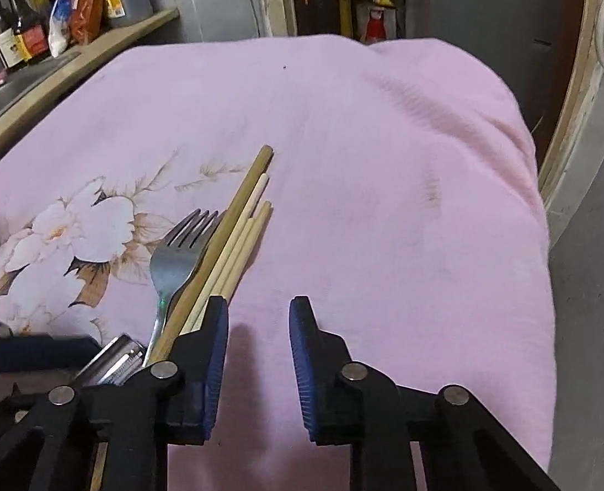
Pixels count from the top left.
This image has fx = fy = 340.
Next, the distance between the point at (140,254) and the pink cloth at (395,181). Roughly is fine. It may not be in the frame, in which case answer null.
Answer: 15 cm
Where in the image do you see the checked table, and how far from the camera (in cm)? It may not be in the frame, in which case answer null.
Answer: null
